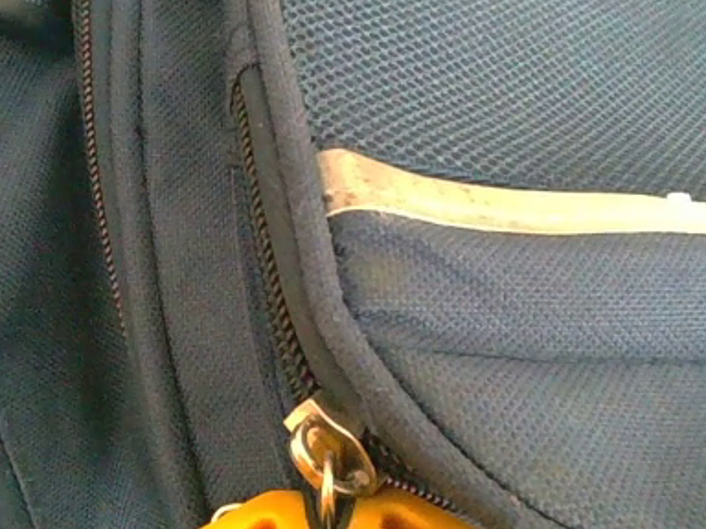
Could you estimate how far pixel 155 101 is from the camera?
116 millimetres

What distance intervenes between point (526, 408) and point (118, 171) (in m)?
0.074

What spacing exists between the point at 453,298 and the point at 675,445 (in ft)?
0.105

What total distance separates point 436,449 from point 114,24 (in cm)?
8.8

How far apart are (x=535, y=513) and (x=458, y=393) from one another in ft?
0.050

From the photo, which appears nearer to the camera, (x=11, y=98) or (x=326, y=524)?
(x=326, y=524)

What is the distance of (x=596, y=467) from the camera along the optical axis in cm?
8.2

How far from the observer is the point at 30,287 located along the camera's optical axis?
13.6 centimetres

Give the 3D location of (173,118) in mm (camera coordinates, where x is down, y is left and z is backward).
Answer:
(-24, 29, -116)

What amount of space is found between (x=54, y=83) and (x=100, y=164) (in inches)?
1.63

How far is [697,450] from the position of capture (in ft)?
0.290

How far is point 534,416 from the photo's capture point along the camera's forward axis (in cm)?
8.5

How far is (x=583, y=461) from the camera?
3.23 inches

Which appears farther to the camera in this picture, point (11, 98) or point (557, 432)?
point (11, 98)

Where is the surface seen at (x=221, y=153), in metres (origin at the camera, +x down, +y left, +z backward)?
(-0.018, 0.021, -0.116)

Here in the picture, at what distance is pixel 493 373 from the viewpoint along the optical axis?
3.46 inches

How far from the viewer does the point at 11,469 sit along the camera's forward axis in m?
0.128

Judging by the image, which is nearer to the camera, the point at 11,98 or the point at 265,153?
the point at 265,153

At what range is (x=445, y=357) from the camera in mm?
87

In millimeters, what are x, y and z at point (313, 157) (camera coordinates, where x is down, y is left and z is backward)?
(-14, 5, -92)
